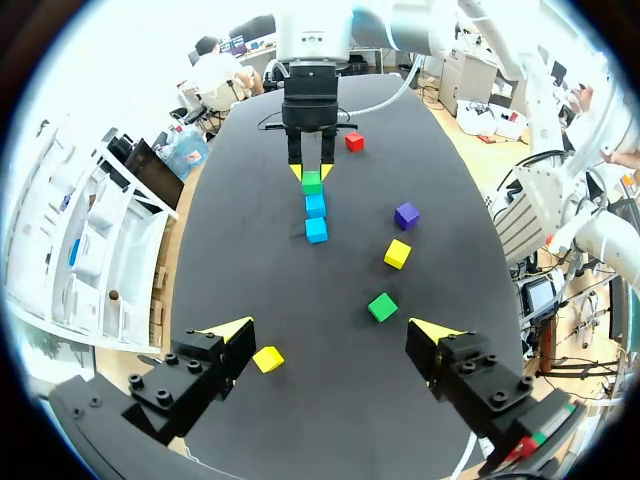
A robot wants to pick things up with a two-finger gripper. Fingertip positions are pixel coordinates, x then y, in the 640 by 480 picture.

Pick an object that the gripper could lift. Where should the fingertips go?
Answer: [[393, 204], [417, 234]]

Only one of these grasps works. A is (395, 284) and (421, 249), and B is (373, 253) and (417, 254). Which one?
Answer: B

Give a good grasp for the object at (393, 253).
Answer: [[382, 249], [410, 264]]

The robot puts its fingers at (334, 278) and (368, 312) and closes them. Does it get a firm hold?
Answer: No

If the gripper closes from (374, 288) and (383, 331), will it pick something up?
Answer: Yes

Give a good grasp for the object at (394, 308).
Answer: [[367, 320], [395, 297]]

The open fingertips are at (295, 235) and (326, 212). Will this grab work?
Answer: No

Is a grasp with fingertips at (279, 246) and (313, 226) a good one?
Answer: No

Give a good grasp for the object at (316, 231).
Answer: [[303, 235], [333, 230]]

